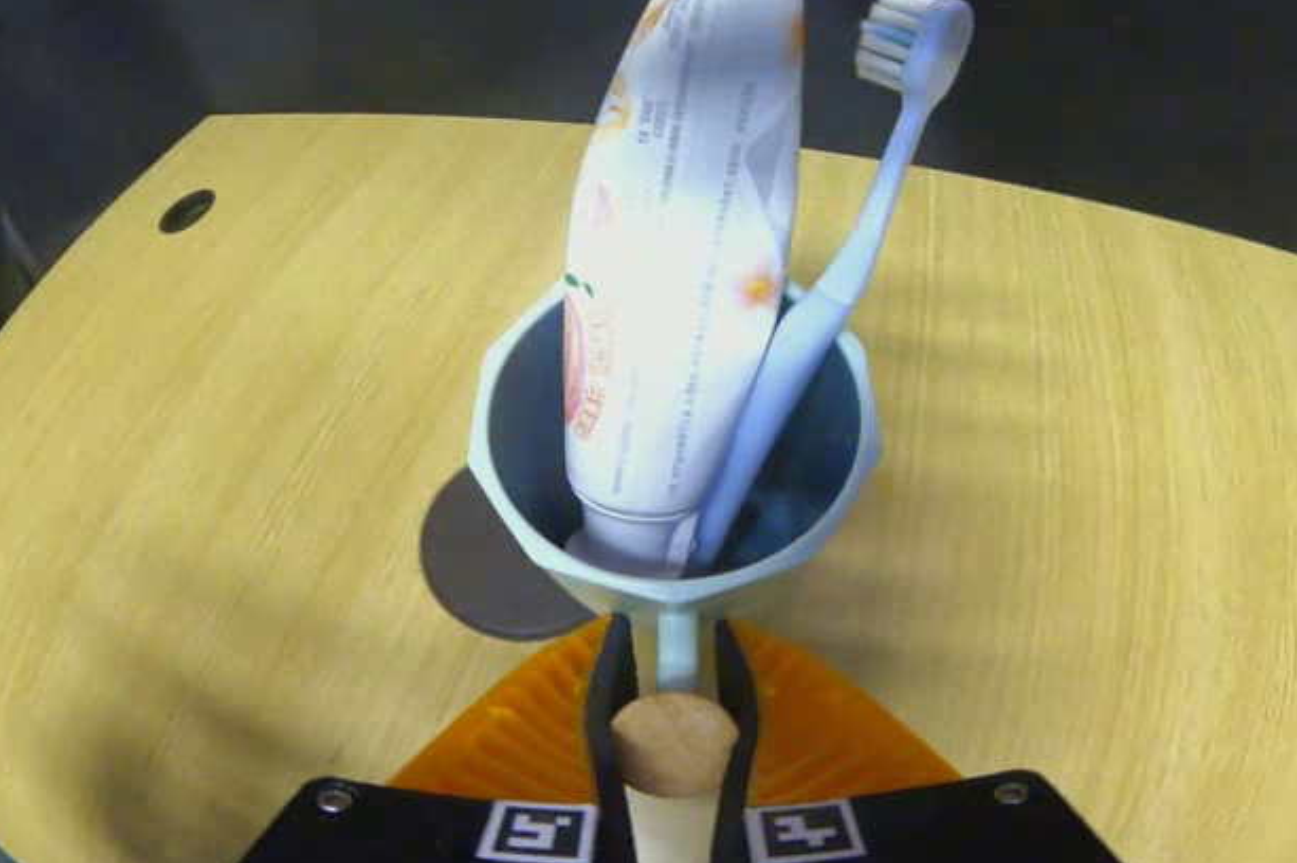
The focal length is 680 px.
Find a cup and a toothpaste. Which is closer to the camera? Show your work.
Cup: at (830, 445), depth ≈ 13.2 cm
Toothpaste: at (688, 163), depth ≈ 10.1 cm
Depths: 10.1 < 13.2
Answer: toothpaste
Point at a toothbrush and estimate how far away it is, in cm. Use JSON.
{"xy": [915, 26], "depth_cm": 9.2}
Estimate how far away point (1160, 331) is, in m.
0.23
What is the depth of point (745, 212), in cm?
10.4
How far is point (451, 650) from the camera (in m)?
0.18
